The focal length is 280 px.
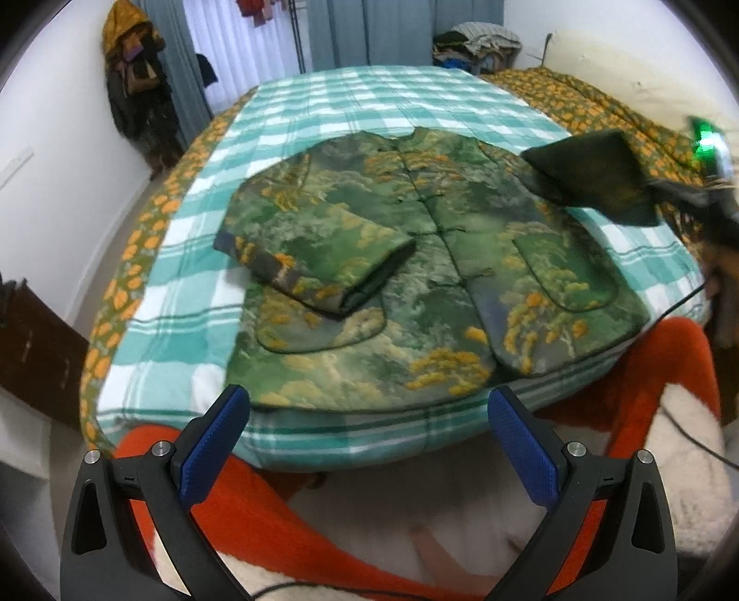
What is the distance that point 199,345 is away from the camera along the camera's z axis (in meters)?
0.325

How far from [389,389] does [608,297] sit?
12.39 inches

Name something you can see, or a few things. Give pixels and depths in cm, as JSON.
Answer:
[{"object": "bed", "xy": [323, 107], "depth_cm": 80.8}, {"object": "jacket", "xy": [415, 258], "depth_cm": 33.6}]

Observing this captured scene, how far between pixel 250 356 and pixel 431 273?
214 millimetres

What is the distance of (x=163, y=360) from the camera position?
293 millimetres

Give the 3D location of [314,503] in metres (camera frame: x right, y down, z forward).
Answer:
(-0.127, 0.490, 0.578)

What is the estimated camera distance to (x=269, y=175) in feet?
1.601

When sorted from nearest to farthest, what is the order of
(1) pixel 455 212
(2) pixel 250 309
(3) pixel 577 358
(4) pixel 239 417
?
(4) pixel 239 417 → (3) pixel 577 358 → (2) pixel 250 309 → (1) pixel 455 212

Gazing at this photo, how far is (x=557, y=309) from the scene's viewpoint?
0.274m

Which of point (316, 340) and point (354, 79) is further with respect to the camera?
point (354, 79)

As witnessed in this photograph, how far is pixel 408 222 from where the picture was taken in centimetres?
38.8

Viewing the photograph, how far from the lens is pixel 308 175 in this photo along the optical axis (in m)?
0.481

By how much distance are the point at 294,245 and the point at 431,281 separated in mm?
170

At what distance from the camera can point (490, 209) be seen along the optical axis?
400 mm

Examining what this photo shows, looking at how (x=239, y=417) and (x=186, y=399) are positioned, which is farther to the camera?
(x=186, y=399)

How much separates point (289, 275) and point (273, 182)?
0.733 feet

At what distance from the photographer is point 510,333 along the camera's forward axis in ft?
0.849

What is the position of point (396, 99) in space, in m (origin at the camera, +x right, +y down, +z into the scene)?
(0.108, -0.739, 0.831)
